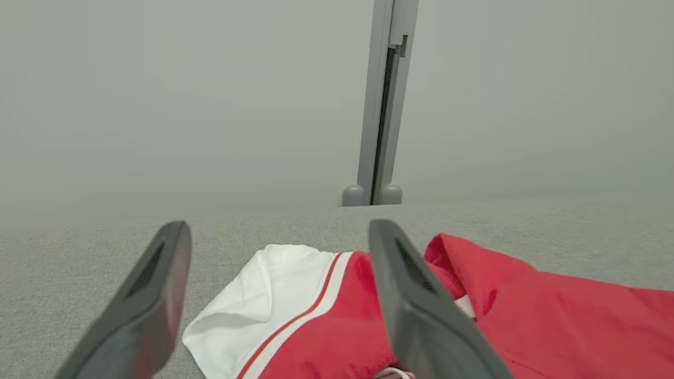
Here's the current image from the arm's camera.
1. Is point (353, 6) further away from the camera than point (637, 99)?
No.
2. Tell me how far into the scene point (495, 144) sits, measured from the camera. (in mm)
Approximately 867 mm.
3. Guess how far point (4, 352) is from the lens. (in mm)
Approximately 271 mm.
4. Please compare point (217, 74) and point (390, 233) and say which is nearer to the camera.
Point (390, 233).
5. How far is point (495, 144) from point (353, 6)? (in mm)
Approximately 371 mm.
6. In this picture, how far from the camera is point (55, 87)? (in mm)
Approximately 656 mm.
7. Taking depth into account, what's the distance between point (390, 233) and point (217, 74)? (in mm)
Approximately 666 mm.
